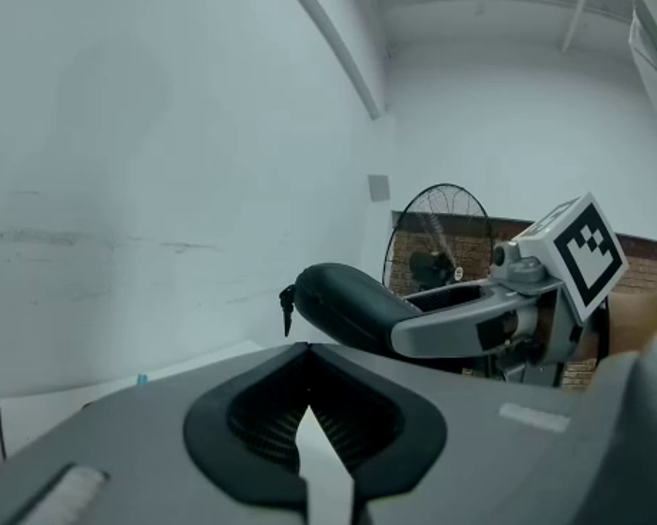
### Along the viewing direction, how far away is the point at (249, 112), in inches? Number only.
18.9

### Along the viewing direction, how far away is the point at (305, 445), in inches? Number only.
12.4

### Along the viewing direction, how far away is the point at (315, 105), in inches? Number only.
29.6

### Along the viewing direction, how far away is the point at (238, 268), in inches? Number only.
22.1

